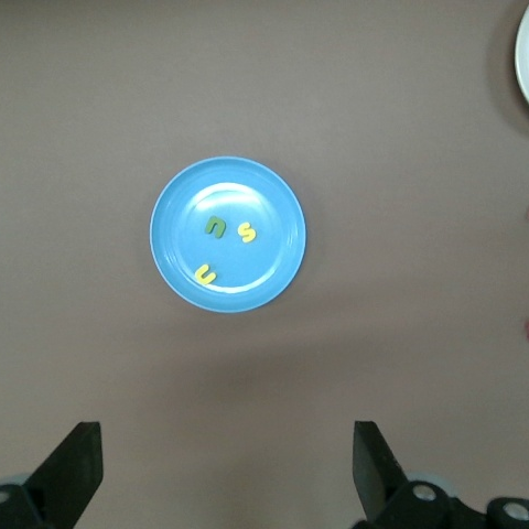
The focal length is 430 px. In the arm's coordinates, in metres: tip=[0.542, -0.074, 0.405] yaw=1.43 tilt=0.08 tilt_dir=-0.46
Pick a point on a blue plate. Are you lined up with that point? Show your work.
Blue plate: at (226, 228)
Spot straight below the gripper: (255, 267)
Error right in the image ≈ -0.036 m
Error up in the image ≈ 0.050 m
Image right, in the arm's axes = (cos(yaw), sin(yaw)) = (cos(1.43), sin(1.43)) = (0.140, 0.990)
Image up, in the arm's axes = (-sin(yaw), cos(yaw)) = (-0.990, 0.140)
Move = error right × image right + error up × image up = -0.036 × (0.140, 0.990) + 0.050 × (-0.990, 0.140) = (-0.055, -0.029) m
Target = tip + move = (0.542, -0.074) + (-0.055, -0.029) = (0.487, -0.103) m
Length of the move = √((-0.055)² + (-0.029)²) = 0.062 m
Lined up (within 0.02 m)? 0.062 ≥ 0.02, so no
